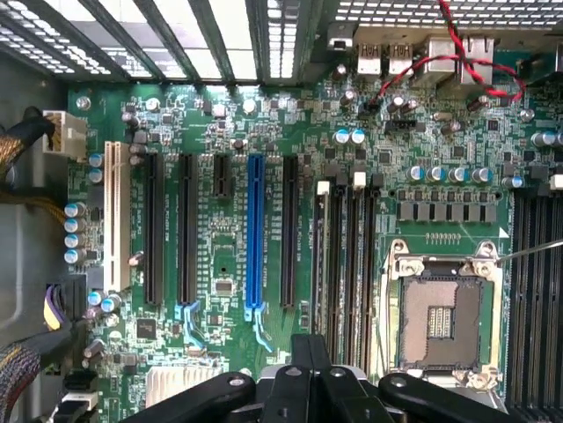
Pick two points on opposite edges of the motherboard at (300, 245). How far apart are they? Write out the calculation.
Actual span ≈ 27.3 cm
Edges: (67, 254), (513, 237)
Apparent span = sqrt((513 - 67)^2 + (254 - 237)^2) = 446 px
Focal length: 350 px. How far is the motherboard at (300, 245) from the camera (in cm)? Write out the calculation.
Depth = focal length * actual span / apparent span = 350 * 27.3 / 446 = 21.4 cm
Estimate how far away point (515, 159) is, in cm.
21.3
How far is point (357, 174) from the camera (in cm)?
19.5
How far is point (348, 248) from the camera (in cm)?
21.3
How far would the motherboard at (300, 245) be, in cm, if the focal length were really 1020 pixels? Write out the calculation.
Depth = focal length * actual span / apparent span = 1020 * 27.3 / 446 = 62.4 cm
